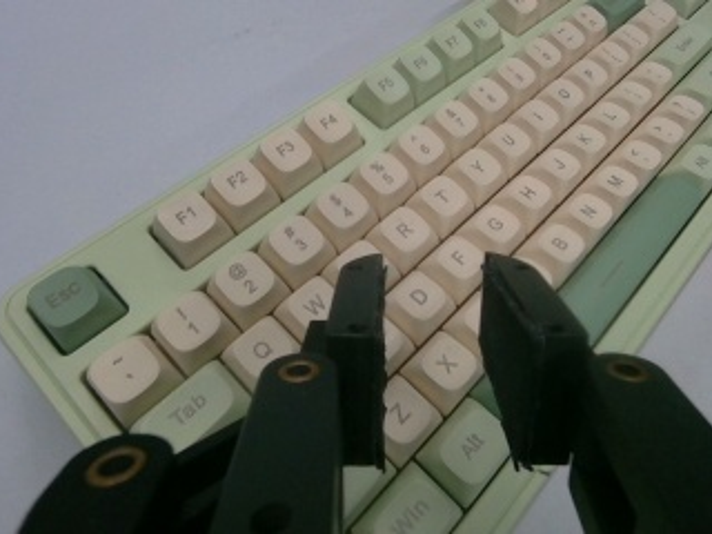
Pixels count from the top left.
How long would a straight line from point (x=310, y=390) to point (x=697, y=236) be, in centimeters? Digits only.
16.1
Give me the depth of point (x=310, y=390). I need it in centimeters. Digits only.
6.9
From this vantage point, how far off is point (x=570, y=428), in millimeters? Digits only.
74
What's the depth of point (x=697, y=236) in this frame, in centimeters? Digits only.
16.4
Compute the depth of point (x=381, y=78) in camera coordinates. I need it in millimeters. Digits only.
176
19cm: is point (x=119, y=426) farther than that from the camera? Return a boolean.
False
